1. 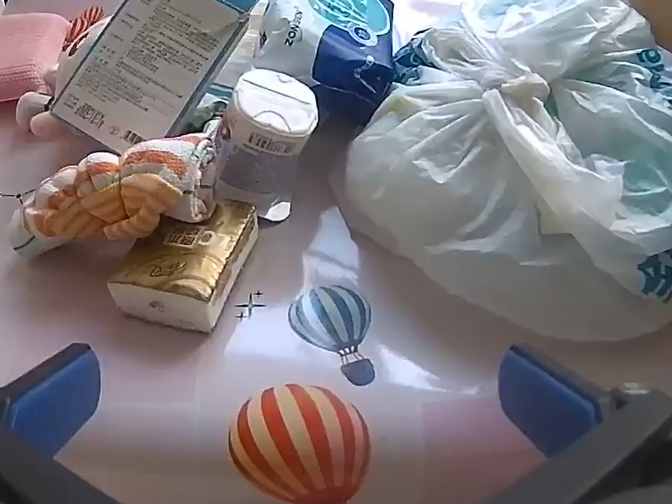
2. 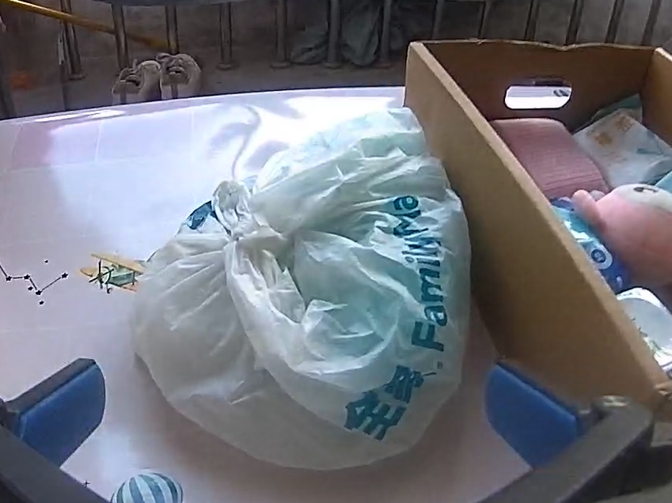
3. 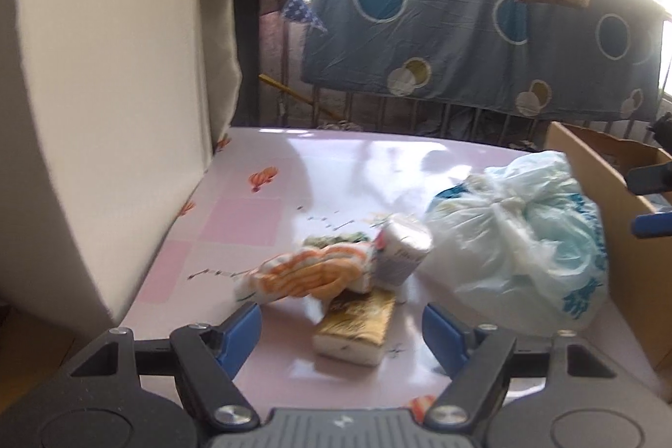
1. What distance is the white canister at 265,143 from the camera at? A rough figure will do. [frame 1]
296 millimetres
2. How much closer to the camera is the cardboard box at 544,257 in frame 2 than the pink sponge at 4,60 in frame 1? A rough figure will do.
103 millimetres
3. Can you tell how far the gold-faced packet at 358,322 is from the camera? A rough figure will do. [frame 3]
287 millimetres
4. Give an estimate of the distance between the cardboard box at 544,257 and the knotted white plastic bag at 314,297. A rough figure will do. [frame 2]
131 millimetres
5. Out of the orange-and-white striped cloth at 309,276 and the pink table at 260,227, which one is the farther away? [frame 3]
the pink table
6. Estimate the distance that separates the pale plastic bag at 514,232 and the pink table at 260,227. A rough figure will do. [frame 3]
291 millimetres
